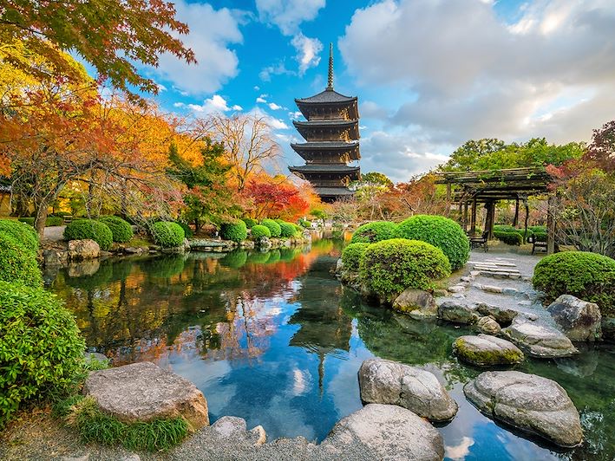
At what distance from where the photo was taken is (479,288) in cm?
713

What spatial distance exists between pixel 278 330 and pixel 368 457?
3409mm

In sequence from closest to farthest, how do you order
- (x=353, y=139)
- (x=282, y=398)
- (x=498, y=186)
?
(x=282, y=398) → (x=498, y=186) → (x=353, y=139)

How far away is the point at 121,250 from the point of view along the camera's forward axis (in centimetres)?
1376

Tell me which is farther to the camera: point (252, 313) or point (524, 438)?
point (252, 313)

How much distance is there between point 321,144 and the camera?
29765 mm

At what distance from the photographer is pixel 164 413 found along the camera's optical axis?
8.33 ft

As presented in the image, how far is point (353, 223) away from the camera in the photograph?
31590mm

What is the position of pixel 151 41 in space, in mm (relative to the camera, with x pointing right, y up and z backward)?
(-1964, 2396, -4110)

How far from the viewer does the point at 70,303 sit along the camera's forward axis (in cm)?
655

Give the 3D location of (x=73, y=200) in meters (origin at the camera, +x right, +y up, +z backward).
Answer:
(-11.74, 1.51, -16.53)

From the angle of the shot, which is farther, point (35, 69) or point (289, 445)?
point (35, 69)

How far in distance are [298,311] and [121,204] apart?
4.92m

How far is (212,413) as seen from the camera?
3.24 meters

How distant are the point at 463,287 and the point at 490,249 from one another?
865cm

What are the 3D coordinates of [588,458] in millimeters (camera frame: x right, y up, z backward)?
(2398, -1947, -2605)

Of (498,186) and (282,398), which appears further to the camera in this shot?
(498,186)

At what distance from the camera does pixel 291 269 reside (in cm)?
1197

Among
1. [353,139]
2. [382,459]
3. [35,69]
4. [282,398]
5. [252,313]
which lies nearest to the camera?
[382,459]

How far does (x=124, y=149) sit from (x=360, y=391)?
8.16m

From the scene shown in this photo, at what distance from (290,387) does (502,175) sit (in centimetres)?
1094

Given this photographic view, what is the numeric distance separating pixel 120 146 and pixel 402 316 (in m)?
7.86

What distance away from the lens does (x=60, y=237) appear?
42.5ft
